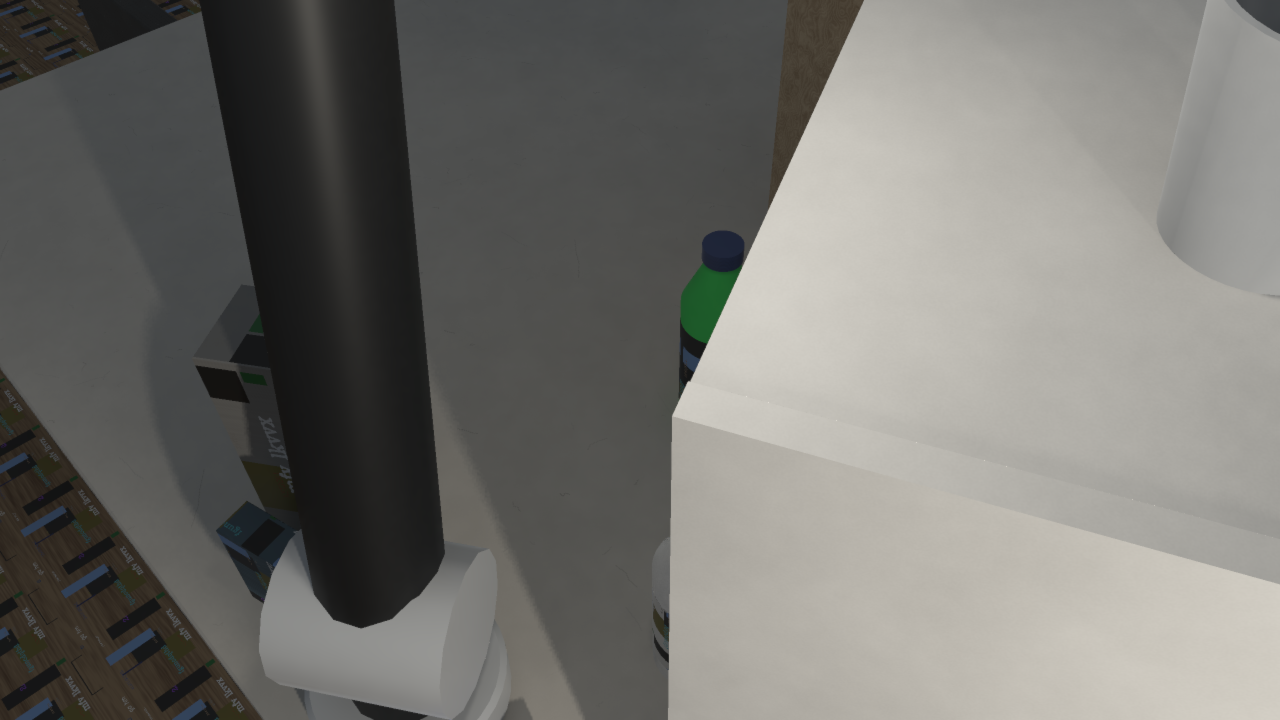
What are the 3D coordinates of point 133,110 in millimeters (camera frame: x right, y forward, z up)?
(-573, 1178, 282)

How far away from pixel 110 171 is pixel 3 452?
121.8cm

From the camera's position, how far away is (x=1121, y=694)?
299 millimetres

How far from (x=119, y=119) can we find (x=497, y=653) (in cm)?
83.0

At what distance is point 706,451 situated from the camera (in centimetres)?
28.9

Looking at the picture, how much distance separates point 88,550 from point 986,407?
1959mm

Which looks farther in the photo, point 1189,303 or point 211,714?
point 211,714

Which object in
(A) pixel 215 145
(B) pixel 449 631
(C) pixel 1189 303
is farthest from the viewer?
(A) pixel 215 145

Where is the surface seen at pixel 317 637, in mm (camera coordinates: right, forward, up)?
(-180, 580, -155)

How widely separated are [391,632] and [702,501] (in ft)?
1.07

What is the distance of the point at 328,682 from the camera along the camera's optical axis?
1.939ft

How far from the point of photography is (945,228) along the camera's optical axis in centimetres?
33.6

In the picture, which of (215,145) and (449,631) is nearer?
(449,631)

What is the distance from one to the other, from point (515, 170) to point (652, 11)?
1.175ft

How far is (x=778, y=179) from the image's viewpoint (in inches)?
37.73

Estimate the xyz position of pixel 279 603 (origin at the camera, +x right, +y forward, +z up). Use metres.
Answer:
(-0.202, 0.585, -0.137)

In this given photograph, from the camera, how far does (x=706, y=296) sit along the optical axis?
2.454 ft

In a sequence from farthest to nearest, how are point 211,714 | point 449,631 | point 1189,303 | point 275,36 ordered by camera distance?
point 211,714 → point 449,631 → point 275,36 → point 1189,303

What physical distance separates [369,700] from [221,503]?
279mm

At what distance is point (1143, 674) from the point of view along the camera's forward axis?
0.29 meters

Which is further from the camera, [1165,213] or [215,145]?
[215,145]

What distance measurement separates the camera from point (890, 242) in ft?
1.09

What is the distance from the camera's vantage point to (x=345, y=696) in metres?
0.61
